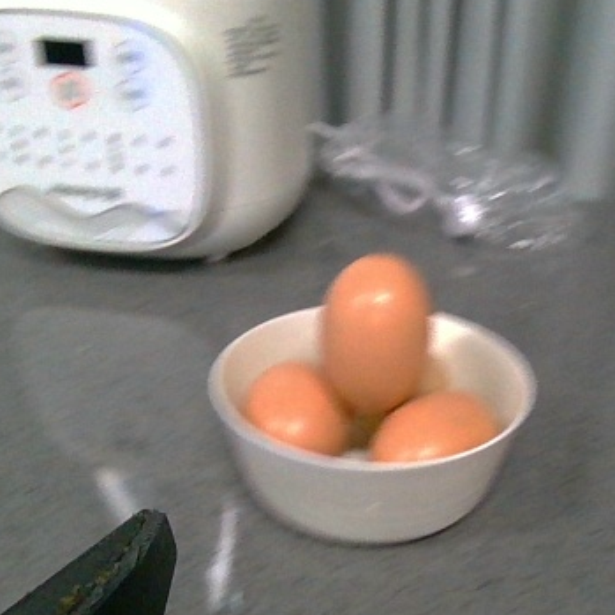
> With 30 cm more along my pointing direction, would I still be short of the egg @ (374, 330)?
no
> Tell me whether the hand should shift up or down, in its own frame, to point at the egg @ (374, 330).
down
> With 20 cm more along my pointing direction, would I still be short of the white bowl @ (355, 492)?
no
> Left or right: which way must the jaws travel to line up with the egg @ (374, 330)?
left
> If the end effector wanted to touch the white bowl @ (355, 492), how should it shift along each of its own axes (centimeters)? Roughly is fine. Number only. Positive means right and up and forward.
[-2, -8, 10]
